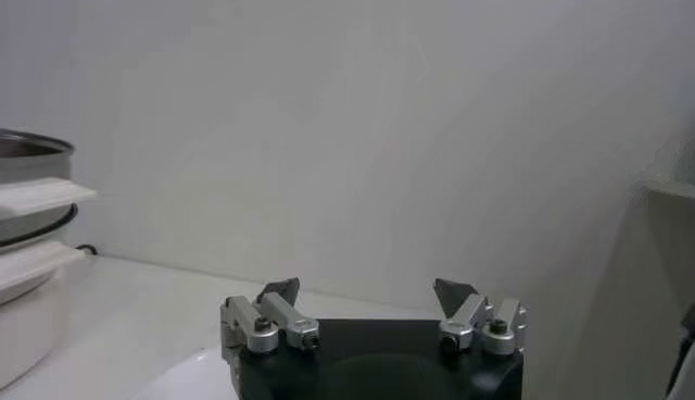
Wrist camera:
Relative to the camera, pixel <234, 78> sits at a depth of 0.567 m.
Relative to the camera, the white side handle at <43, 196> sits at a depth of 0.297 m.
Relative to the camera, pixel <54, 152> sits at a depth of 0.412 m.
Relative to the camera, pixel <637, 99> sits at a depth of 0.528 m.
